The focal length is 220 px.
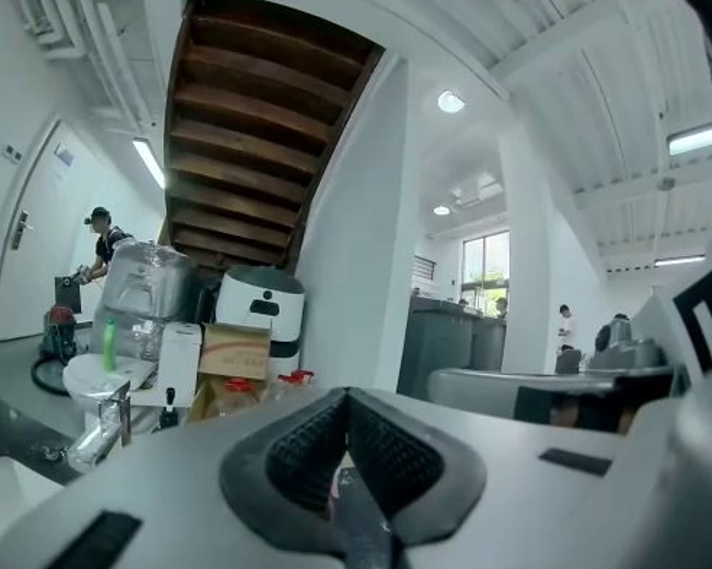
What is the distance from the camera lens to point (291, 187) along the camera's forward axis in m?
1.70

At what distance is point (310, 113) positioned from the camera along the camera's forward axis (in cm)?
130.6

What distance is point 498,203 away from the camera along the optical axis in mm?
5572

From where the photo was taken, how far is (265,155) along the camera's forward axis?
1400mm

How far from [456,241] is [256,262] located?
22.795 ft

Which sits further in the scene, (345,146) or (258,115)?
(345,146)

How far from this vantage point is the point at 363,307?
0.85 meters

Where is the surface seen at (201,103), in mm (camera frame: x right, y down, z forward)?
(-1015, -1210, 1007)

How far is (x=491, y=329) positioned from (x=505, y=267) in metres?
5.69

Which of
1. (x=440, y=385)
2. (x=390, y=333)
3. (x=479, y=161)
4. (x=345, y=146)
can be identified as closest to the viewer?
(x=440, y=385)

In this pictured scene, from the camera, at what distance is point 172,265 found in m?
1.05

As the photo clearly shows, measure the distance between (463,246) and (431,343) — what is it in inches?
291.54

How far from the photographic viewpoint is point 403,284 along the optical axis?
739mm

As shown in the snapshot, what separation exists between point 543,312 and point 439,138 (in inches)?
191.57

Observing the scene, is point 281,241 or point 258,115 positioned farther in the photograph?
point 281,241

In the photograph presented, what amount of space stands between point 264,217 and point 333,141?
88.8 cm

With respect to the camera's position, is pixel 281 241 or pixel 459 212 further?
pixel 459 212

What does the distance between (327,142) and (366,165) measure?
52.8 cm

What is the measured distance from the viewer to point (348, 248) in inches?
44.26

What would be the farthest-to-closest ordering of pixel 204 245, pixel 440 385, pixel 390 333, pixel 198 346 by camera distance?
pixel 204 245, pixel 198 346, pixel 390 333, pixel 440 385

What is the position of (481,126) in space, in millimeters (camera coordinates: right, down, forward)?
(2564, -3194, 3533)

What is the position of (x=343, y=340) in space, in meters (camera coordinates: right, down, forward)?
(-0.054, 0.250, 0.946)

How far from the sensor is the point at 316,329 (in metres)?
1.33
